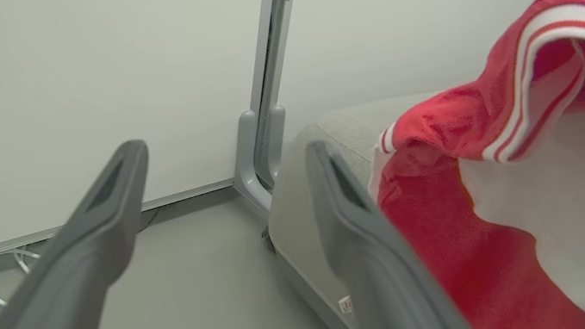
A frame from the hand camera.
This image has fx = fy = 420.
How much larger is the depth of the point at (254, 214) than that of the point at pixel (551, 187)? 0.747 m
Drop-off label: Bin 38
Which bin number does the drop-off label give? Bin 38
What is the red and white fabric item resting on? It is resting on a light grey, cushioned piece of furniture.
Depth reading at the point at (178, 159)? 0.823 m
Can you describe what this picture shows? Two grey gripper fingers reach toward a pale cushioned seat with red and white striped-edge fabric on it, beside white panels with a grey metal frame and a grey floor.
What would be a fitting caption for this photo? A red and white piece of clothing draped over a grey cushioned seat, seen between two gripper fingers.
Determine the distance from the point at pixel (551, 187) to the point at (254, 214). 0.783 m
